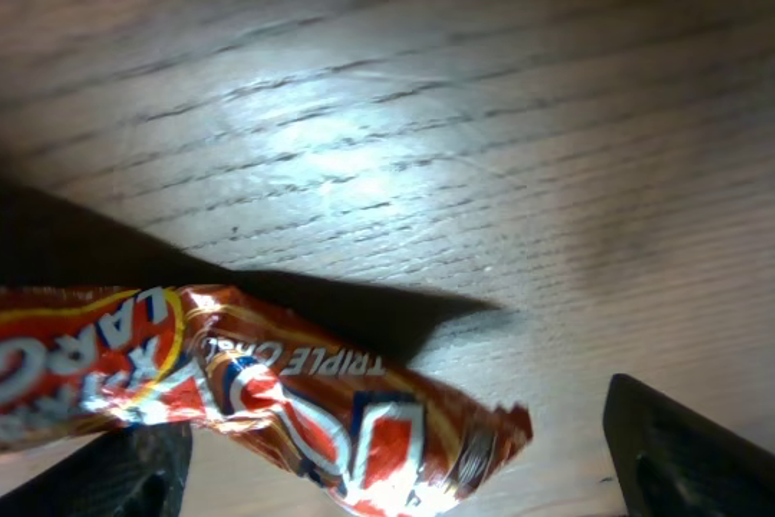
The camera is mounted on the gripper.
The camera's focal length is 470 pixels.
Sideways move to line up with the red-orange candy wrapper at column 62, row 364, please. 1.8 inches to the left.
